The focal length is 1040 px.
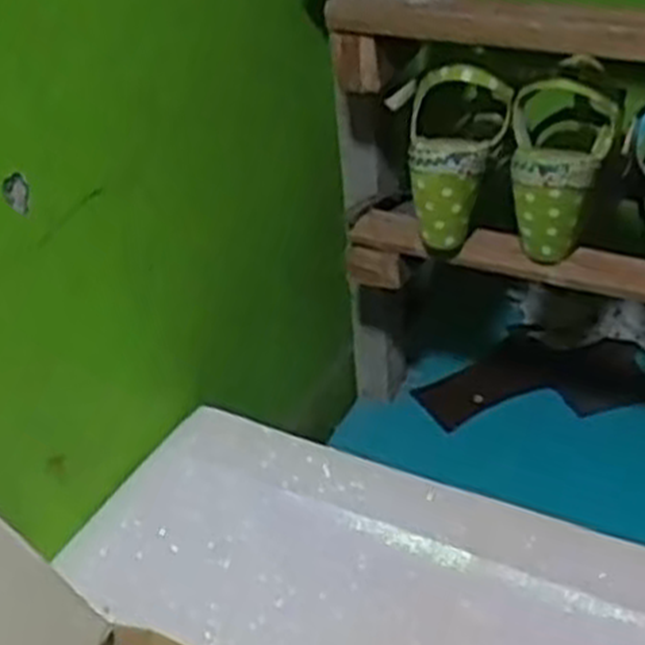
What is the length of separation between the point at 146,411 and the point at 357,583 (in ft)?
0.73

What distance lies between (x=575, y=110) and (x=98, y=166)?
42.8 cm

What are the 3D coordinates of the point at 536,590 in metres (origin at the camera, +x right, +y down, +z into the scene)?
(0.141, 0.176, 0.697)

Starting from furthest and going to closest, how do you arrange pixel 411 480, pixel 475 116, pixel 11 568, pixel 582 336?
pixel 582 336 → pixel 475 116 → pixel 411 480 → pixel 11 568

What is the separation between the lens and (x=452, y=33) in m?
0.77

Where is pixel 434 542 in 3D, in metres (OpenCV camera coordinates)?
(0.078, 0.153, 0.732)

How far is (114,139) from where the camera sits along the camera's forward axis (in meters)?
0.74

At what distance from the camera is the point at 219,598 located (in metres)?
0.72

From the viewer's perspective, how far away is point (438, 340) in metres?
1.20

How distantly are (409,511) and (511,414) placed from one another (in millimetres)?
339

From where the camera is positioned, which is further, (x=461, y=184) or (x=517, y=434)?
(x=517, y=434)

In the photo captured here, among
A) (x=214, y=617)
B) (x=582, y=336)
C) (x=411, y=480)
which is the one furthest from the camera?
(x=582, y=336)

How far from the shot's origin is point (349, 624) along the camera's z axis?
2.280 feet

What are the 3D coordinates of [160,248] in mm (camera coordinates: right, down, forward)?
(-129, -59, 824)

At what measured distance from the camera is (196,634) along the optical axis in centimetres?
70.2

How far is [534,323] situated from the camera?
117.5cm

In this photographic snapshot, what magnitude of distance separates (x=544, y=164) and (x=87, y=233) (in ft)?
1.10

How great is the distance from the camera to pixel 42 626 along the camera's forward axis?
1.789 ft

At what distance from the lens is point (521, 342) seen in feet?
3.88

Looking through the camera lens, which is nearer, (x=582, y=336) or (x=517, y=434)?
(x=517, y=434)

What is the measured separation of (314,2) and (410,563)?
47.9 cm

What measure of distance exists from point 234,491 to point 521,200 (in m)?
0.31

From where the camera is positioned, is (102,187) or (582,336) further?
(582,336)
